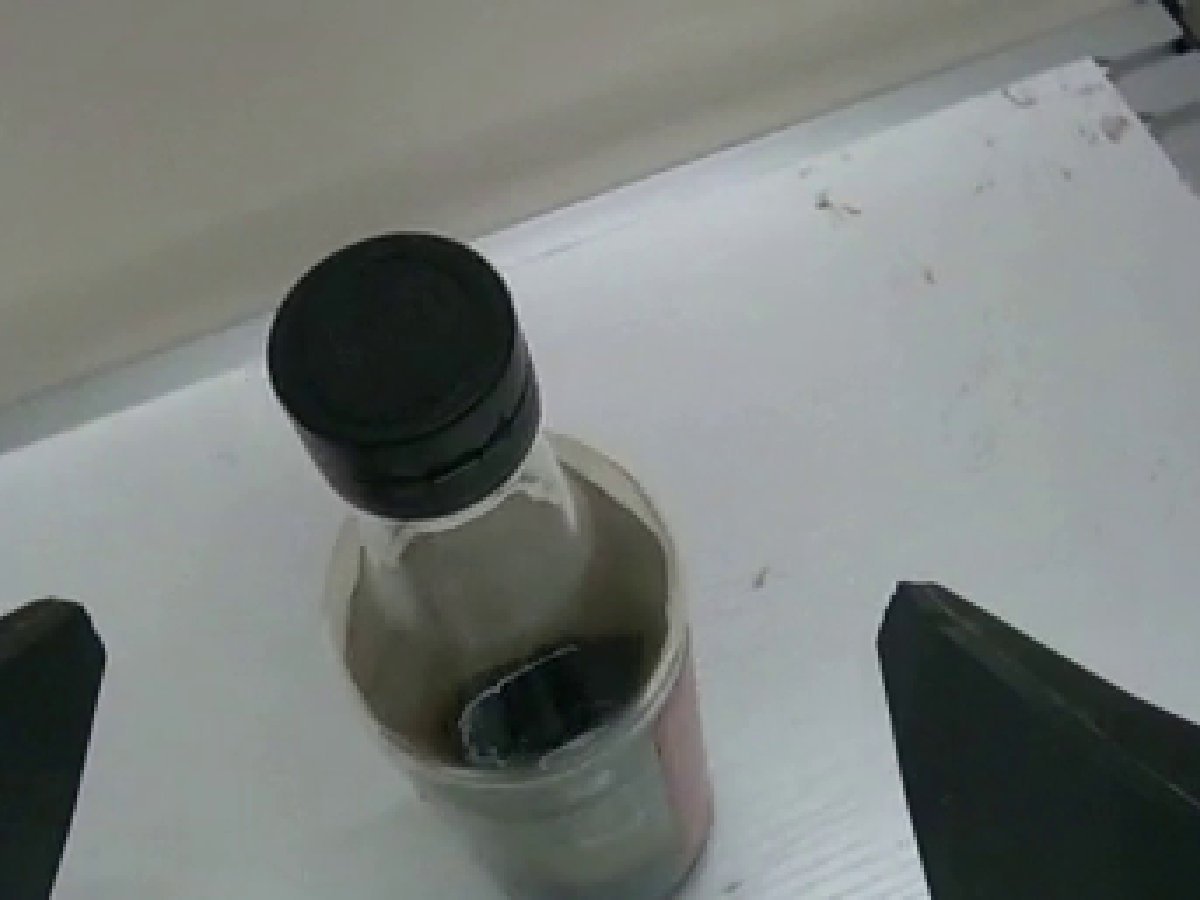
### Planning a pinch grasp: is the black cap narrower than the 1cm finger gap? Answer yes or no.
no

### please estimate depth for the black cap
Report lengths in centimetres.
16.6

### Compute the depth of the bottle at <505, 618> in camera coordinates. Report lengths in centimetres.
21.5

